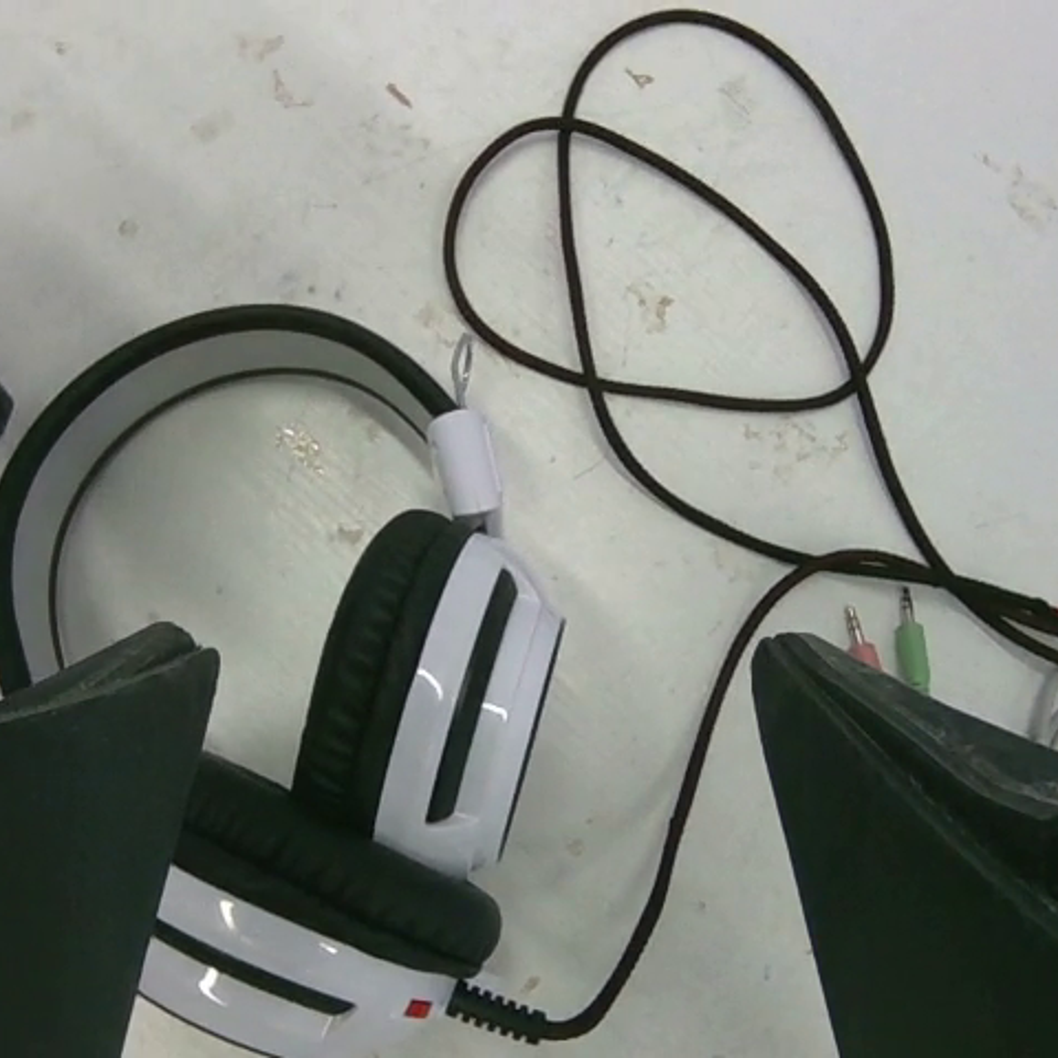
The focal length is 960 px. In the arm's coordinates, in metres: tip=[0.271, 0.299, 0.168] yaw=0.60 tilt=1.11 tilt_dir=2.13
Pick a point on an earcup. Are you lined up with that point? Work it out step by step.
Earcup: pixel (287, 860)
Going straight down, the gripper lands at: (461, 678)
Gap right in the image ≈ -0.036 m
Gap up in the image ≈ -0.038 m
Image right, in the arm's axes = (cos(yaw), sin(yaw)) = (cos(0.60), sin(0.60)) = (0.825, 0.565)
Image up, in the arm's axes = (-sin(yaw), cos(yaw)) = (-0.565, 0.825)
Move = gap right × image right + gap up × image up = -0.036 × (0.825, 0.565) + (-0.038) × (-0.565, 0.825) = (-0.008, -0.052) m
Target = tip + move = (0.271, 0.299) + (-0.008, -0.052) = (0.263, 0.247) m
Length of the move = √((-0.008)² + (-0.052)²) = 0.053 m
Lined up (within 0.02 m)? 0.053 ≥ 0.02, so no
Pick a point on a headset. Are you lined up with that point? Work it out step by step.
Headset: pixel (327, 924)
Going straight down, the gripper lands at: (461, 678)
Gap right in the image ≈ -0.028 m
Gap up in the image ≈ -0.051 m
Image right, in the arm's axes = (cos(yaw), sin(yaw)) = (cos(0.60), sin(0.60)) = (0.825, 0.565)
Image up, in the arm's axes = (-sin(yaw), cos(yaw)) = (-0.565, 0.825)
Move = gap right × image right + gap up × image up = -0.028 × (0.825, 0.565) + (-0.051) × (-0.565, 0.825) = (0.006, -0.058) m
Target = tip + move = (0.271, 0.299) + (0.006, -0.058) = (0.277, 0.241) m
Length of the move = √(0.006² + (-0.058)²) = 0.058 m
Lined up (within 0.02 m)? 0.058 ≥ 0.02, so no
